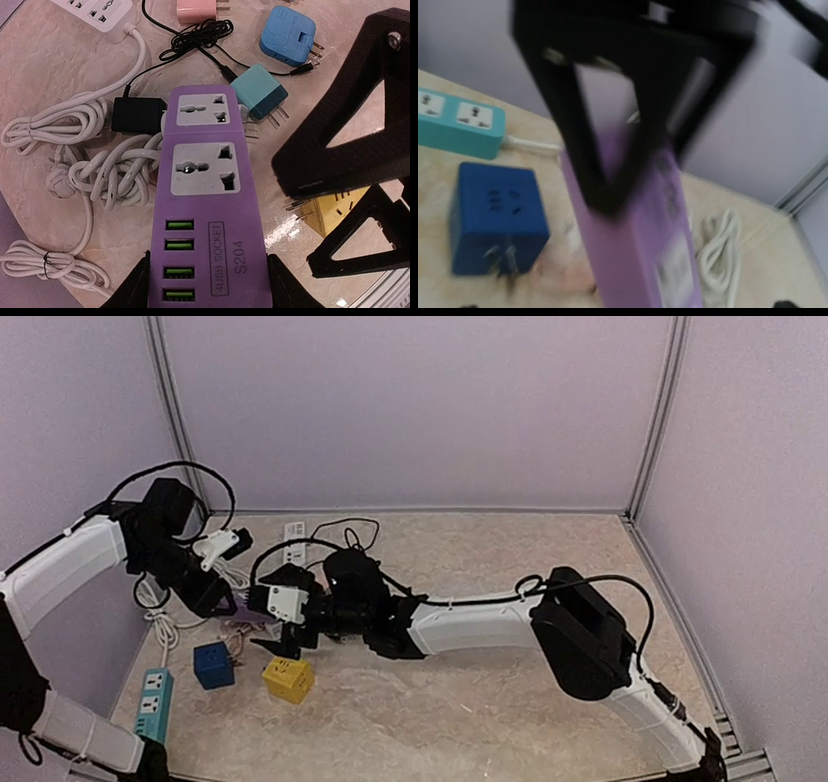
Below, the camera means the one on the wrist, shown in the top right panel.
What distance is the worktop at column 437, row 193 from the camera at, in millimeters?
Maybe 252 millimeters.

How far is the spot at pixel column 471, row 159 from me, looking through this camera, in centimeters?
It's about 30.0 centimeters away.

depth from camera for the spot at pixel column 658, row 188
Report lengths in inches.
Approximately 5.7 inches.

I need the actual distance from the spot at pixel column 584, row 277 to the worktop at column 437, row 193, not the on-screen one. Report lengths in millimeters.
Roughly 143 millimeters.

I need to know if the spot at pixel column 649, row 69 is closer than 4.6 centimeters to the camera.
no

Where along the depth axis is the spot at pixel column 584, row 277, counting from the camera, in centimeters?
26.6 centimeters, roughly.

